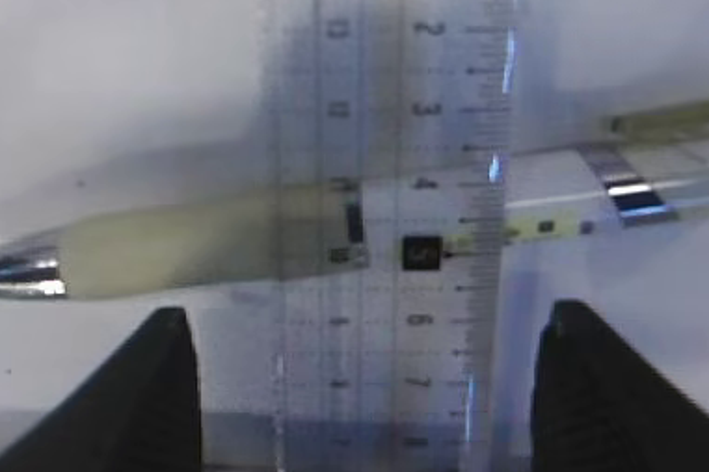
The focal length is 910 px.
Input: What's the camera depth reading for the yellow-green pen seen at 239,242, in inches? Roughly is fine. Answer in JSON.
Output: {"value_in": 5}
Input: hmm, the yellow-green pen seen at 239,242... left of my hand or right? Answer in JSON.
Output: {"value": "left"}
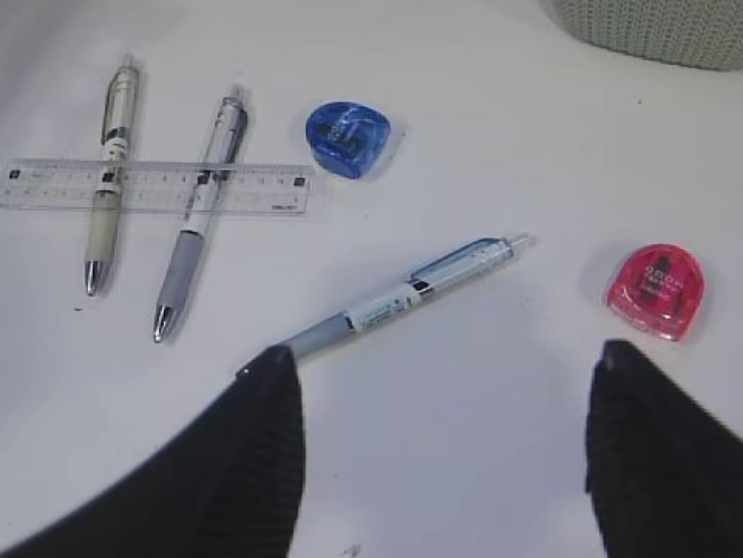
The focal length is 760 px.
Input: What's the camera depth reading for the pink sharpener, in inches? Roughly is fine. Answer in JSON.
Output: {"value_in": 13}
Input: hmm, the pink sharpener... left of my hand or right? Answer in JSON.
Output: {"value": "right"}
